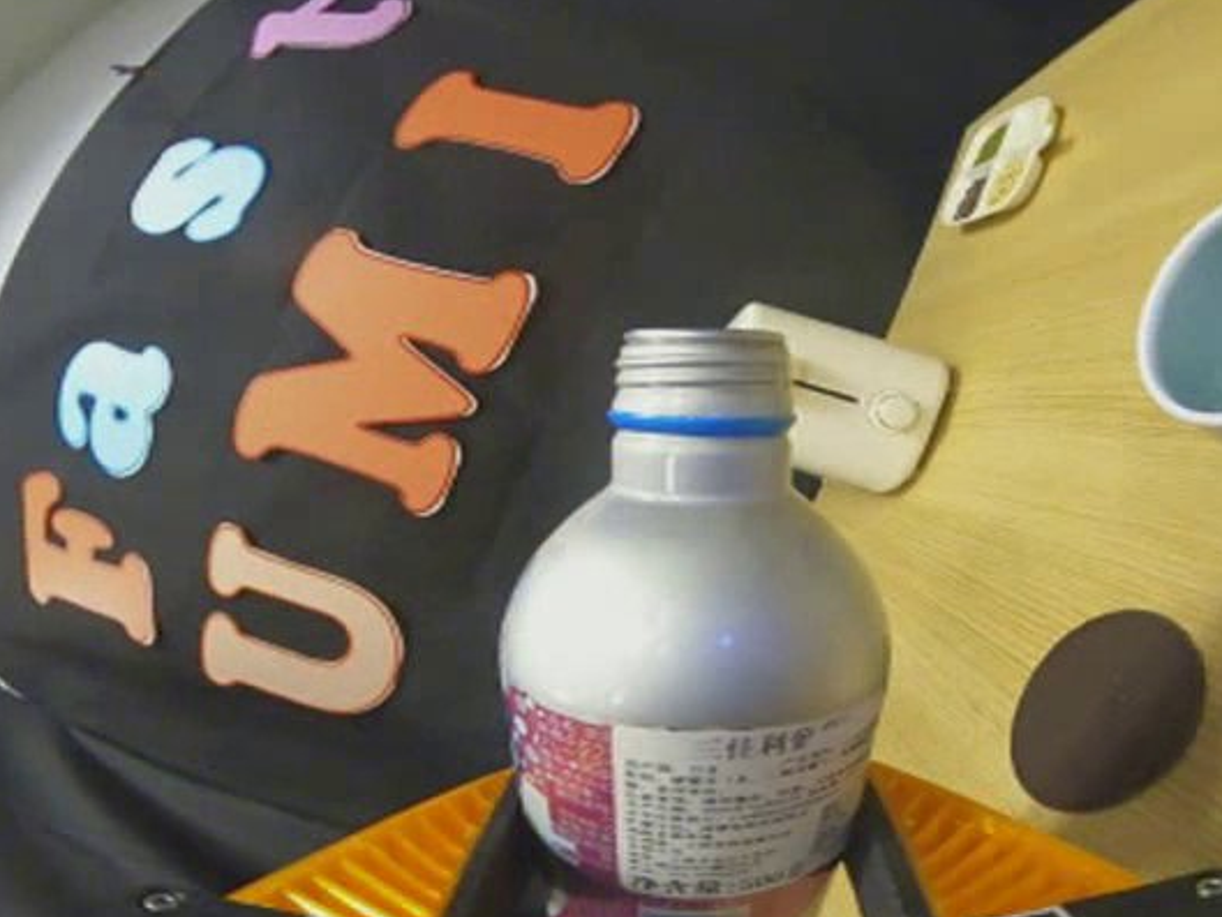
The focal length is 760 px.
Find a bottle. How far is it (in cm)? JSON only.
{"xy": [694, 668], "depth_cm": 9.9}
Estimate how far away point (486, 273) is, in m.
0.77
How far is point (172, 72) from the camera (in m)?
0.70
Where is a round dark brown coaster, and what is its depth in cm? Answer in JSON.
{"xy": [1107, 710], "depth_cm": 26.5}
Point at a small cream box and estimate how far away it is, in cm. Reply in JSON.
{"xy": [862, 414], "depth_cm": 49.4}
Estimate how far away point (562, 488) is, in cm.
84.7
